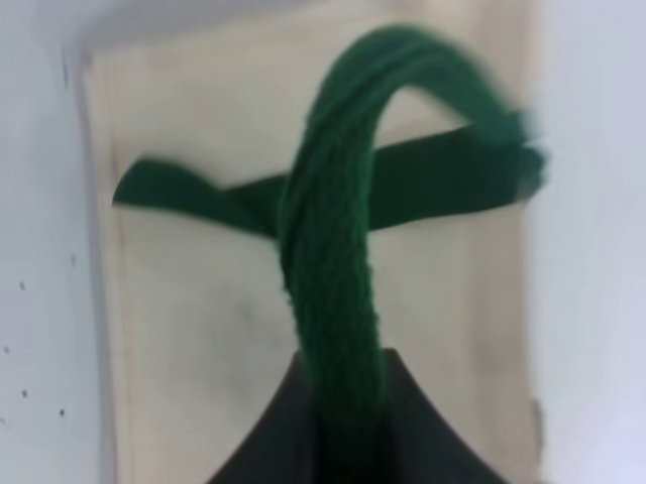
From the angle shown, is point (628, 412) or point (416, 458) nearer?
point (416, 458)

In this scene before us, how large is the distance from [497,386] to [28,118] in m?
0.304

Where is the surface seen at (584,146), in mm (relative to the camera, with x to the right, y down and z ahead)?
(145, -56, 349)

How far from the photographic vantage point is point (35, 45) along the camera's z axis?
0.347 metres

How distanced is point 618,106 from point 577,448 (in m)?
0.197

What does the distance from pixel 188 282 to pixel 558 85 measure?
238 mm

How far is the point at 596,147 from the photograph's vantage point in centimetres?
35.0

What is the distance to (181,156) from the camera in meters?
0.355

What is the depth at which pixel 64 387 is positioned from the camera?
14.05 inches

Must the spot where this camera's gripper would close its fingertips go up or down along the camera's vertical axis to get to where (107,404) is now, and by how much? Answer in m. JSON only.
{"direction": "down", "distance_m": 0.063}

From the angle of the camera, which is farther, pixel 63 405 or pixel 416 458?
pixel 63 405

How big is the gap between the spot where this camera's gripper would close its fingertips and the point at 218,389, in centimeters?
24.3

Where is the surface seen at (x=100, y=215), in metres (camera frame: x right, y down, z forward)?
(-0.132, -0.018, 0.355)

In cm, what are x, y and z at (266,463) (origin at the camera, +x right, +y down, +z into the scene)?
(-0.8, 2.9, 8.2)

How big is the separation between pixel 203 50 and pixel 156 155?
2.59 inches

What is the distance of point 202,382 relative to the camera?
353 mm

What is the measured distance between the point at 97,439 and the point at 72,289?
8.8 centimetres

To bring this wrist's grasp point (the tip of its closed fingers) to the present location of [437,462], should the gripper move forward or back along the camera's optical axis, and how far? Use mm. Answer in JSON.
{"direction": "back", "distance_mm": 42}

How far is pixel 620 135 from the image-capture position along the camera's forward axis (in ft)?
1.151

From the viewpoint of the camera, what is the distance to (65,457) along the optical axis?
358 millimetres

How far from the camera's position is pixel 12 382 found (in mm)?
354

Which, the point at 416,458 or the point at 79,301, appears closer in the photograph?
the point at 416,458

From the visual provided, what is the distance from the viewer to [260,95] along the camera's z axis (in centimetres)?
35.2

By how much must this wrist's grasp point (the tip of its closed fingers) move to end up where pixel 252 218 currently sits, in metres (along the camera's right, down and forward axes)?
(-0.046, -0.046, 0.224)

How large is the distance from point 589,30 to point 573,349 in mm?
183
